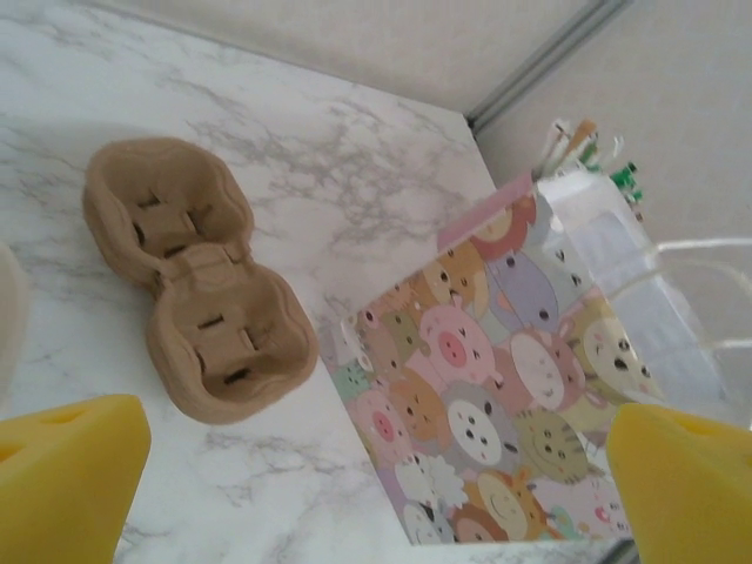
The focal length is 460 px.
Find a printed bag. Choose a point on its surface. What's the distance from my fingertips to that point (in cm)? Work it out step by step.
Where the fingertips would meet: at (379, 423), depth ~ 9.5 cm
Printed bag: at (484, 375), depth ~ 31.0 cm
Ahead = object depth - fingertip depth = 31.0 - 9.5 = 21.5 cm
Right of the fingertips ~ 7.3 cm
Down from the fingertips ~ 3.5 cm
Straight-line distance = sqrt(ahead**2 + right**2 + down**2) = sqrt(21.5**2 + 7.3**2 + 3.5**2) = 23.0 cm
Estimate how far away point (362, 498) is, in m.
0.406
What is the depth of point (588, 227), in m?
0.351
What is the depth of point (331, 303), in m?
0.478
